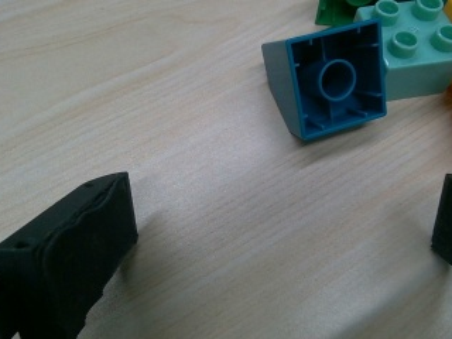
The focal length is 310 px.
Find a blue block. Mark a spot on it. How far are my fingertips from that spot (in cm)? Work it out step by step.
Where the fingertips would meet: pixel (282, 189), depth: about 11.4 cm
Blue block: pixel (324, 68), depth: about 9.6 cm
Ahead = object depth - fingertip depth = 9.6 - 11.4 = -1.8 cm
Right of the fingertips: about 1.2 cm
Down from the fingertips: about -3.9 cm
Straight-line distance = sqrt(ahead^2 + right^2 + down^2) = sqrt((-1.8)^2 + 1.2^2 + (-3.9)^2) = 4.5 cm
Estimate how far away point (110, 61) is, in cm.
12.9
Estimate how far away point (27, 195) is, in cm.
10.2
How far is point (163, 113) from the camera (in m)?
0.117
